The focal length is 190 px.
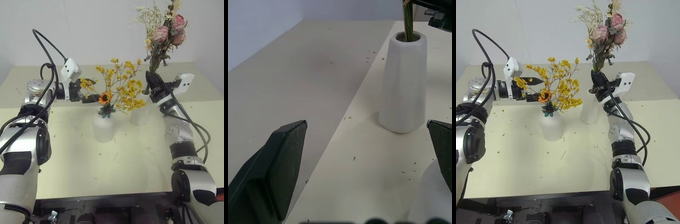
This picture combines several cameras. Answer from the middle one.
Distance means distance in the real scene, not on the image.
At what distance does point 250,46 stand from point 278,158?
2.063ft

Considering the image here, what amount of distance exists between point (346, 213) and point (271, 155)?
0.194m

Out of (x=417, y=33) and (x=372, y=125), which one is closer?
(x=417, y=33)

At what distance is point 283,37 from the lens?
0.691 metres

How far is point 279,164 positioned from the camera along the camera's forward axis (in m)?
0.067

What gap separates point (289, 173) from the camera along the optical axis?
0.076m

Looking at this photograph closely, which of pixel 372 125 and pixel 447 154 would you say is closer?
pixel 447 154

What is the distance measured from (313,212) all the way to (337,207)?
3.1 cm

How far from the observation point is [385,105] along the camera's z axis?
270mm

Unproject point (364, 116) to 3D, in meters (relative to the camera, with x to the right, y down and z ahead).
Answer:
(0.044, 0.008, 0.336)

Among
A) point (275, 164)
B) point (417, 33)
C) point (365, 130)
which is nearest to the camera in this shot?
point (275, 164)

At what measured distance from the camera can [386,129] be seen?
30.5 cm

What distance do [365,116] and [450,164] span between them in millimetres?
257

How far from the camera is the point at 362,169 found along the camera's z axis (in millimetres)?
262

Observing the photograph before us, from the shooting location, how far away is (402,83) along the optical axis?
235mm

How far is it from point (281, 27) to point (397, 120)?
2.046 ft

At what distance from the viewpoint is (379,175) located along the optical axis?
0.820ft

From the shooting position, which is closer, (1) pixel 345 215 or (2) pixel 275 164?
(2) pixel 275 164

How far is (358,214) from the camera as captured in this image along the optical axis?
21.9 centimetres

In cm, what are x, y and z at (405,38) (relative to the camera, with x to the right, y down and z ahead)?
(8.0, -9.0, 22.0)

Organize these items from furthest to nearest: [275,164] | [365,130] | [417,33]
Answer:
[365,130]
[417,33]
[275,164]

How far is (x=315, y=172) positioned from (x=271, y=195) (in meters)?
0.218

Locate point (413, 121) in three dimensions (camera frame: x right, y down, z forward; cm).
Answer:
(11.4, 1.4, 28.2)
